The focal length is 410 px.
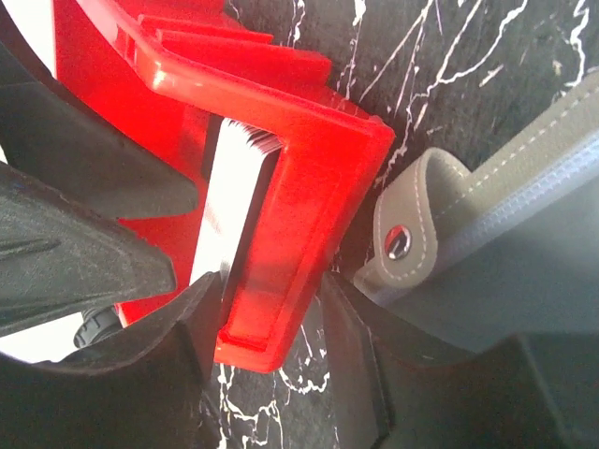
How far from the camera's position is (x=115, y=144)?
0.535ft

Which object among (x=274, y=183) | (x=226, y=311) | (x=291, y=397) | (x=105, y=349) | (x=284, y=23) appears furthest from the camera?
(x=291, y=397)

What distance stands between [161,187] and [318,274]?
3.19 inches

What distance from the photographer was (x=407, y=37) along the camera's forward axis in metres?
0.134

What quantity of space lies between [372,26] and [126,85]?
6.25 inches

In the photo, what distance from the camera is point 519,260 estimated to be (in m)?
0.113

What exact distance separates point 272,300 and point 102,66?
17.6cm

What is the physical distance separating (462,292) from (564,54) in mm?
70

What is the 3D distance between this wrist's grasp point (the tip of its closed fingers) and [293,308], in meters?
0.013

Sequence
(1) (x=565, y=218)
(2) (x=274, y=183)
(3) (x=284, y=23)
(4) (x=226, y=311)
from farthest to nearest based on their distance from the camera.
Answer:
(3) (x=284, y=23), (4) (x=226, y=311), (2) (x=274, y=183), (1) (x=565, y=218)

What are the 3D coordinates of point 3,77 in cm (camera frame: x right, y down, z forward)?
(-11.2, -5.6, 14.7)

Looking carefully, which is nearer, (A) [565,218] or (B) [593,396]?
(B) [593,396]

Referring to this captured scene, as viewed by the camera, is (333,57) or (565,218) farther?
(333,57)

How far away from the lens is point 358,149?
0.116 meters

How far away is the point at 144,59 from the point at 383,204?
0.079 meters

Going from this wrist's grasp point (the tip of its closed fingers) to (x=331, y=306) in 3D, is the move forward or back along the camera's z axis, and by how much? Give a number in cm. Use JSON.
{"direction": "back", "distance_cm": 2.9}

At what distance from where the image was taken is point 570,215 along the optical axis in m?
0.098

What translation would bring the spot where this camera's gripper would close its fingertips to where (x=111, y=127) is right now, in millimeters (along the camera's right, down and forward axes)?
(-68, -61, 17)

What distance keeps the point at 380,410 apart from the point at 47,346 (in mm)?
772

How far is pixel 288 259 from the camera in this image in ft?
0.452

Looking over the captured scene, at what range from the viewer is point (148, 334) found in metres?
0.085

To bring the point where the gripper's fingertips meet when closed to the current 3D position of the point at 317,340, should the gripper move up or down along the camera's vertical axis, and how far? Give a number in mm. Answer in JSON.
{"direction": "down", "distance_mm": 36}

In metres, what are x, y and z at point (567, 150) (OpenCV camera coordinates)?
(0.062, -0.017, 0.098)

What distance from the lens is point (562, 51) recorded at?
10.2cm

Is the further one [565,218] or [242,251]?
[242,251]

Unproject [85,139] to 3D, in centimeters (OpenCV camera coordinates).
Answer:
(-8.7, -3.5, 16.0)

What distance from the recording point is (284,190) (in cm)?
12.3
